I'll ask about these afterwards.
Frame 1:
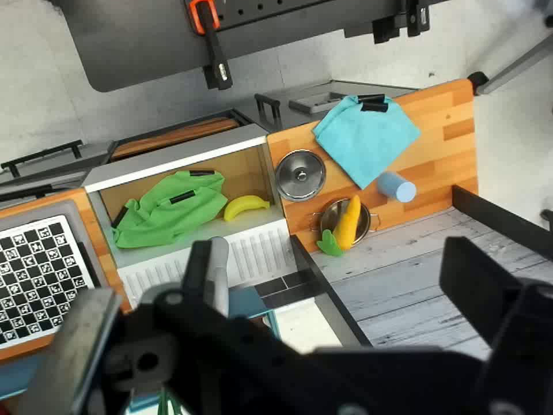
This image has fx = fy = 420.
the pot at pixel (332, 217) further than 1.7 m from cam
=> nope
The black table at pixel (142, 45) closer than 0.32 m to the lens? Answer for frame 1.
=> nope
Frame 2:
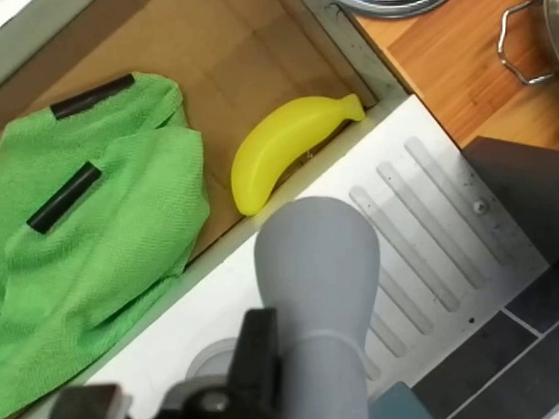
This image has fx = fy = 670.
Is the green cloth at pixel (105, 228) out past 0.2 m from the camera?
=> yep
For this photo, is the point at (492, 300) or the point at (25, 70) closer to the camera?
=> the point at (492, 300)
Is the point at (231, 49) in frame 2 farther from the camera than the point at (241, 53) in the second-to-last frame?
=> nope
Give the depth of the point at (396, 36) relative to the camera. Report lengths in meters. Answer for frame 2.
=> approximately 0.326 m
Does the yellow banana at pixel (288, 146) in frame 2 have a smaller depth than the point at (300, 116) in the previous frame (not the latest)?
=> yep
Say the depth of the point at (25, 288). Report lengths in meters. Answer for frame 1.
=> approximately 0.688 m
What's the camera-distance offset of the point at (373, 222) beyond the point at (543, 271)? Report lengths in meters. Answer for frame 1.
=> approximately 0.189 m
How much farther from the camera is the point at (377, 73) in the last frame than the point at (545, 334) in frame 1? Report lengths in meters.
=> 0.273 m
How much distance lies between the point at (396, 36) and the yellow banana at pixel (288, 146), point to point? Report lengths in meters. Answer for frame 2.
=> approximately 0.111 m
